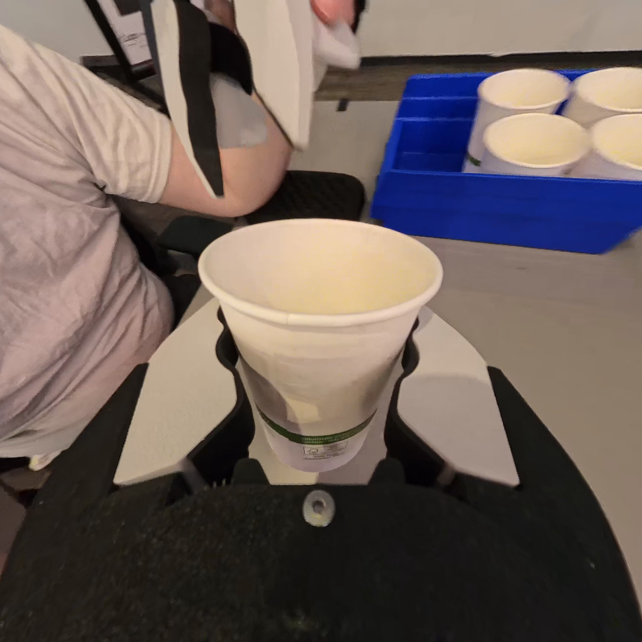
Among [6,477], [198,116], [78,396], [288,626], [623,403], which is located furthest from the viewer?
[6,477]

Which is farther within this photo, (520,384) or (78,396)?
(78,396)

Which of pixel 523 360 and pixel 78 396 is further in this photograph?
pixel 78 396

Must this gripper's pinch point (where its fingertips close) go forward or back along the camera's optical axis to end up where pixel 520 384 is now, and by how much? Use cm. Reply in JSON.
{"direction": "forward", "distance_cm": 12.8}

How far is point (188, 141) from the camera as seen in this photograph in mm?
139

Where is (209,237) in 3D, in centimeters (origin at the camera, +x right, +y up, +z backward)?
(-23.2, 17.3, -56.2)

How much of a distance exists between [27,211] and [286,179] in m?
0.314

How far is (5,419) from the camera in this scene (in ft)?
0.950

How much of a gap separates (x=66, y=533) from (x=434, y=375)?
90 millimetres

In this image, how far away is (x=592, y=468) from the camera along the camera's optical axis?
0.232m

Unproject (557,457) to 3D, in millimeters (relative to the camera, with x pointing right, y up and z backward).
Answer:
(54, -31, -62)

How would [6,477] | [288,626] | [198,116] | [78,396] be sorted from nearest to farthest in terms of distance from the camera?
[288,626] < [198,116] < [78,396] < [6,477]

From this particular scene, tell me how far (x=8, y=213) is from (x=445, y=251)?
48.2 centimetres

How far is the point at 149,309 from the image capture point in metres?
0.430

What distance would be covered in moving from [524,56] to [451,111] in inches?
101.18

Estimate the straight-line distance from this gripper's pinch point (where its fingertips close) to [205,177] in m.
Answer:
0.092

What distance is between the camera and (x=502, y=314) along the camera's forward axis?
306 mm

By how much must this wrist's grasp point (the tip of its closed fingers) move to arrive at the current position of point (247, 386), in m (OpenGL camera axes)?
(-0.074, -0.076, -0.132)

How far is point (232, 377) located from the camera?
0.080 metres

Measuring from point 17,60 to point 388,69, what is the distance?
269.1 cm

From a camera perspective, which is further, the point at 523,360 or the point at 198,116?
the point at 523,360

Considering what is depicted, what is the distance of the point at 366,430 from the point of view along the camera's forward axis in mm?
131

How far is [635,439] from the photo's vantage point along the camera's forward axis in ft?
0.781

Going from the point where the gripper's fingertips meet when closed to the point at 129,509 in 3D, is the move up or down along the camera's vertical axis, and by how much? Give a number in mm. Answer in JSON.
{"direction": "down", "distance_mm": 46}

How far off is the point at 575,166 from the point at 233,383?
39.6 centimetres

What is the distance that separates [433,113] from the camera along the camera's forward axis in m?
0.405

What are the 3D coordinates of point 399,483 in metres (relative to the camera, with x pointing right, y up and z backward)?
(0.016, -0.033, -0.055)
